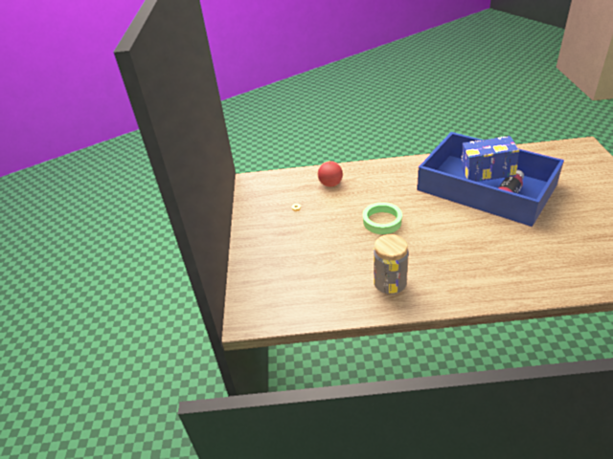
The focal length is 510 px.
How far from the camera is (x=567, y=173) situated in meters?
1.357

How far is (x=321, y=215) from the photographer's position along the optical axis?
1.310 metres

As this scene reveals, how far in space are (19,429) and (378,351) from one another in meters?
1.252

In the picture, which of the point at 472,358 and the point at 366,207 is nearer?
the point at 366,207

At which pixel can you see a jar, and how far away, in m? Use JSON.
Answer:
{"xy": [391, 264], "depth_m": 1.022}

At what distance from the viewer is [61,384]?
1843mm

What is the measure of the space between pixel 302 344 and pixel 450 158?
87.5cm

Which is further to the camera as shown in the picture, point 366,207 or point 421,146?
point 421,146

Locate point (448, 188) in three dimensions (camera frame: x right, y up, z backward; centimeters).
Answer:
(35.9, 10.3, -129.0)

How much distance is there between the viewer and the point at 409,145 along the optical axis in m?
2.870

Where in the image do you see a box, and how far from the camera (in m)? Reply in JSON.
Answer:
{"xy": [489, 159], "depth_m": 1.247}

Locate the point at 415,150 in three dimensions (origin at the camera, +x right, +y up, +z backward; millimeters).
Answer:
(601, 437, -2828)

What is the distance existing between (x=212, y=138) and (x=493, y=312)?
71.1 cm

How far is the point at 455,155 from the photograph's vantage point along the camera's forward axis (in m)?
1.452

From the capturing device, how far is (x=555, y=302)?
3.384ft

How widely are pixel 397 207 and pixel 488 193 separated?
21.9 centimetres

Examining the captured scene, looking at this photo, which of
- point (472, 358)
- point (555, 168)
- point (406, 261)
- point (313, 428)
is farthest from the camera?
point (472, 358)

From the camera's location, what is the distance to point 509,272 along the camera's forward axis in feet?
3.627

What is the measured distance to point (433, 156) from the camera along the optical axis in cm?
135.4
